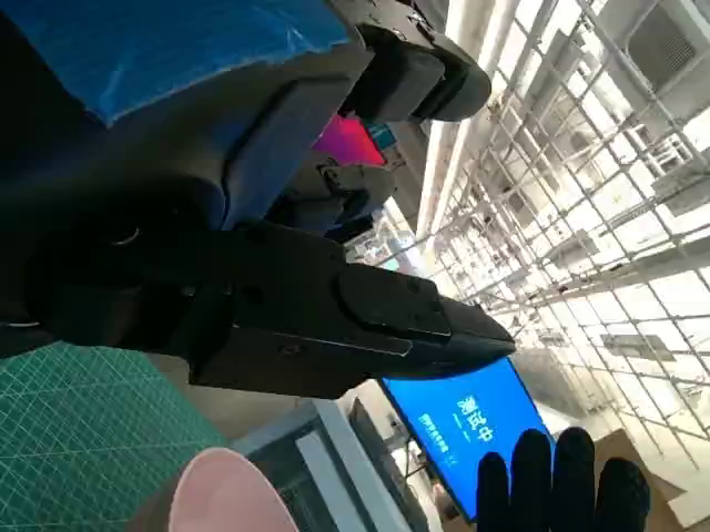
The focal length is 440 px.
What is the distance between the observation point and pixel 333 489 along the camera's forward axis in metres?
0.91

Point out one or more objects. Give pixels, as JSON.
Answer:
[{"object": "bowl", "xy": [221, 492]}, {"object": "mat", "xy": [79, 432]}]

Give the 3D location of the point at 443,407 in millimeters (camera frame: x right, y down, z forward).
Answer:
(236, 365, 1142)

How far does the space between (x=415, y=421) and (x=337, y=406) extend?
12.09 inches

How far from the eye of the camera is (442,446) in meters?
1.14

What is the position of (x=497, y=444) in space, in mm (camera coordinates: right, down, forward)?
(380, 466, 1142)

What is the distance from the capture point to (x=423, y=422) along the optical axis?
1138mm

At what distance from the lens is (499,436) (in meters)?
1.14

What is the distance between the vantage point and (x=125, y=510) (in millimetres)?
335

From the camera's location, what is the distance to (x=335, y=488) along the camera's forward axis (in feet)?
2.99

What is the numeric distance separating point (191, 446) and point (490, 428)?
0.89 metres

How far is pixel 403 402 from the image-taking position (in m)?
1.14

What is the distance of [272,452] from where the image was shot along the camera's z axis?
101.0cm
